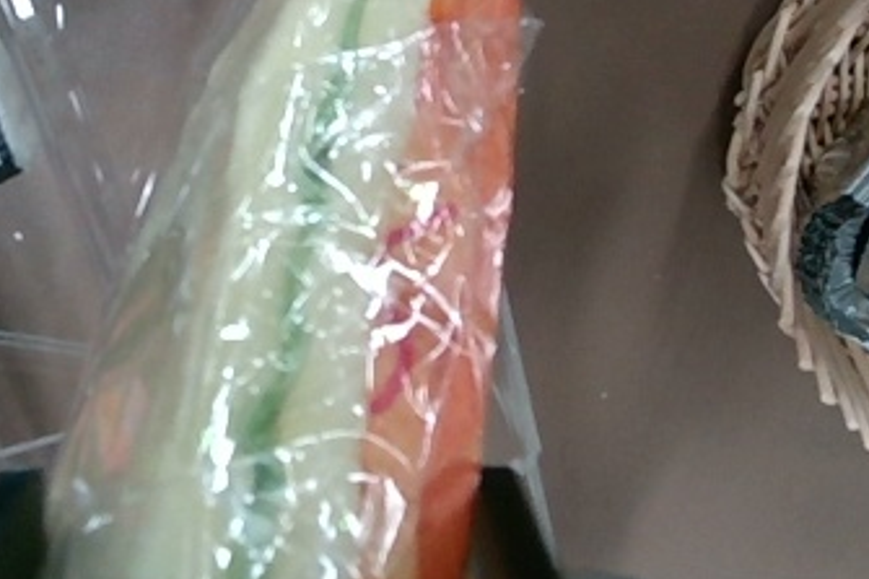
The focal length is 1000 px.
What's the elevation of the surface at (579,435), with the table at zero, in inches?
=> 0.0 inches.
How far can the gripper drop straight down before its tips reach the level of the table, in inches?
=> 7.9 inches.
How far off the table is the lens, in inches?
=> 12.9 inches.
